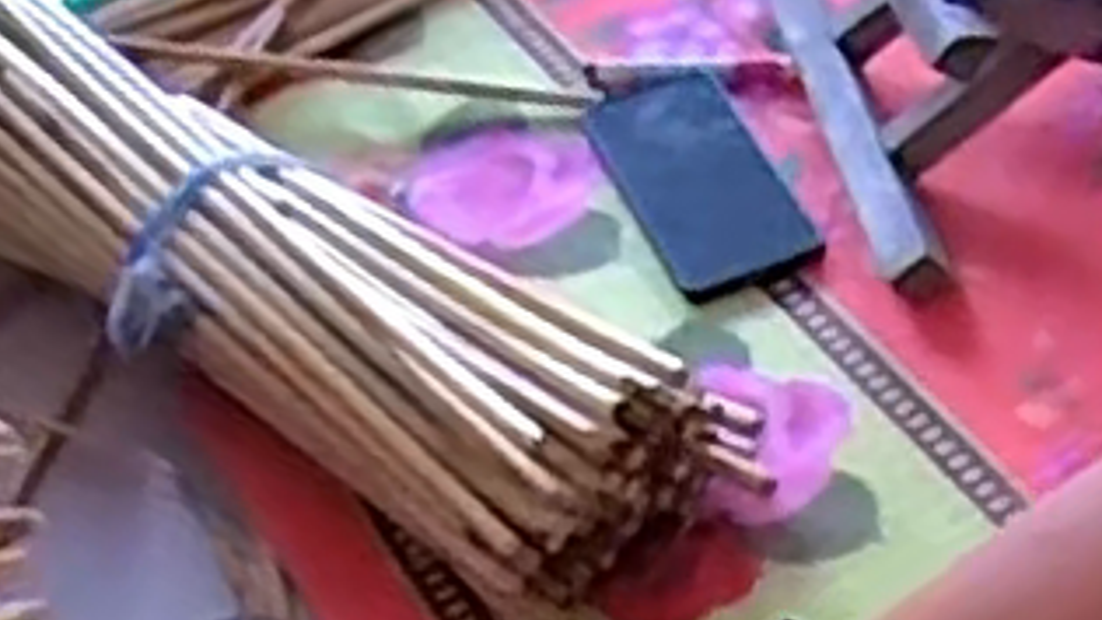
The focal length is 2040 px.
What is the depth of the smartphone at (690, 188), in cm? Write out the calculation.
Edges: (636, 79), (763, 285)
Actual span across the line of sight ≈ 12.5 cm
Span in pixels = √((763 − 636)² + (285 − 79)²) = 242 px
Depth = focal length × actual span / span in pixels = 2040 × 12.5 / 242 = 105.4 cm
